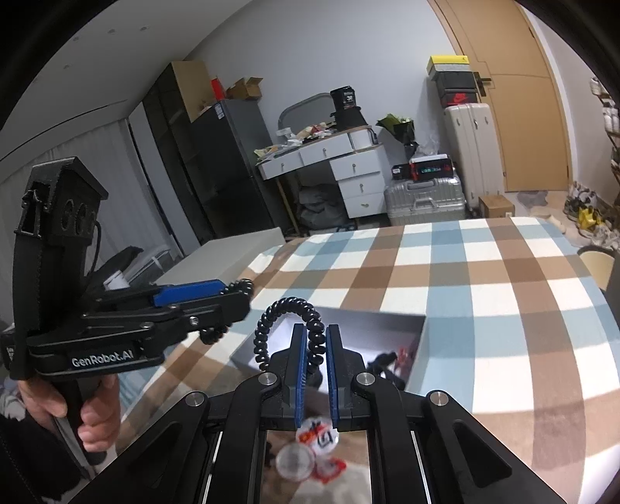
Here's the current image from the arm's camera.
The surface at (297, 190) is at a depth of 214 centimeters.
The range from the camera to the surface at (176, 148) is 206 centimeters.
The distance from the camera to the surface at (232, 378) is 29 centimeters.
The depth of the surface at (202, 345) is 38 centimeters.
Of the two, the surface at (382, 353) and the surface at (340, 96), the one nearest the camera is the surface at (382, 353).
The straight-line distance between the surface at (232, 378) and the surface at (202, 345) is 13 centimeters.
